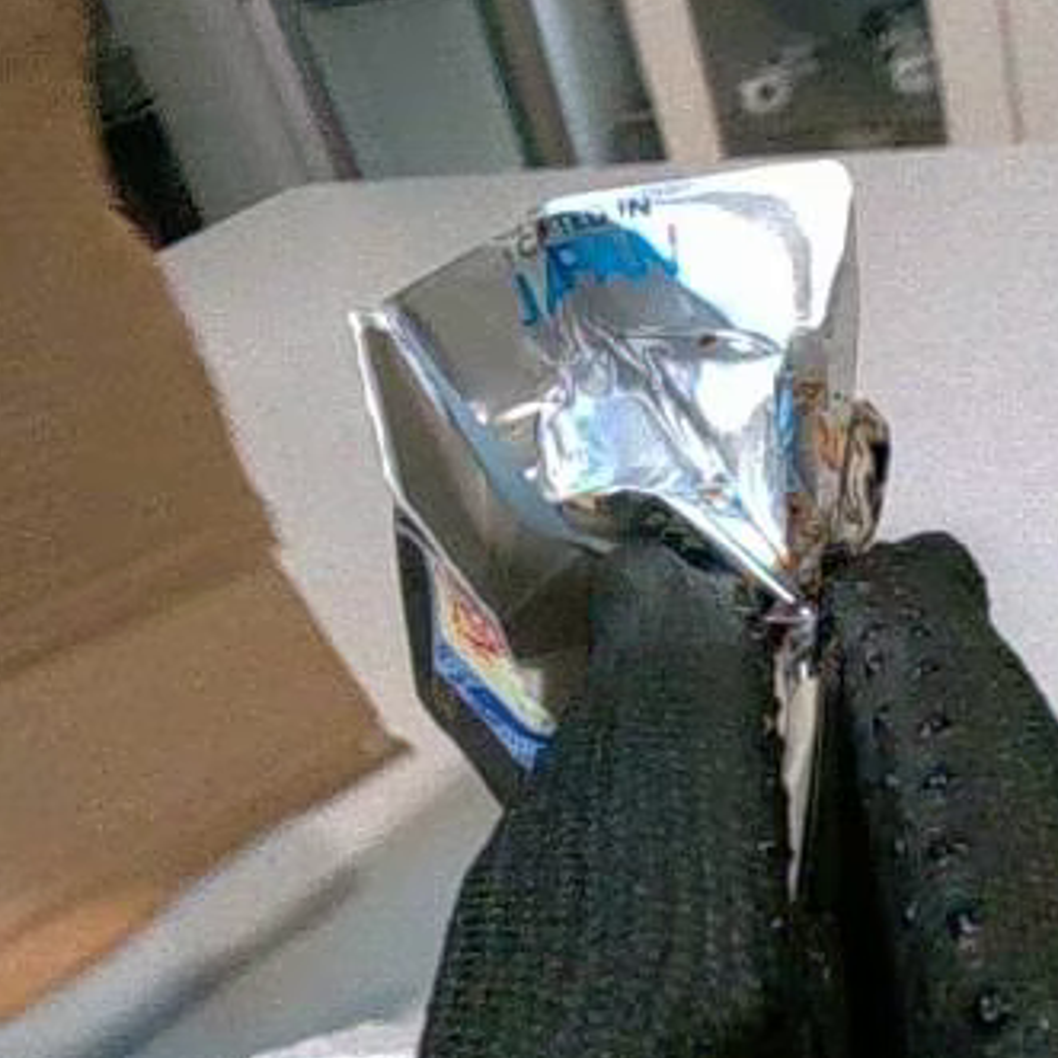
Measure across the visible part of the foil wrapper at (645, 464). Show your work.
Physical span ~ 4.2 cm
Edges: (397, 509), (879, 423)
Apparent span = sqrt((879 - 397)**2 + (509 - 423)**2) = 490 px
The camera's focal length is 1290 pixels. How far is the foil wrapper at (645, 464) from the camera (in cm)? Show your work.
Distance from the camera = focal length * physical span / apparent span = 1290 * 4.2 / 490 = 11.1 cm
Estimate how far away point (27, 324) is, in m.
0.24
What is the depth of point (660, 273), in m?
0.11
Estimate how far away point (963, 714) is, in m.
0.07
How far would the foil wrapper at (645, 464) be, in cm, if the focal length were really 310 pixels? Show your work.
Distance from the camera = focal length * physical span / apparent span = 310 * 4.2 / 490 = 2.7 cm
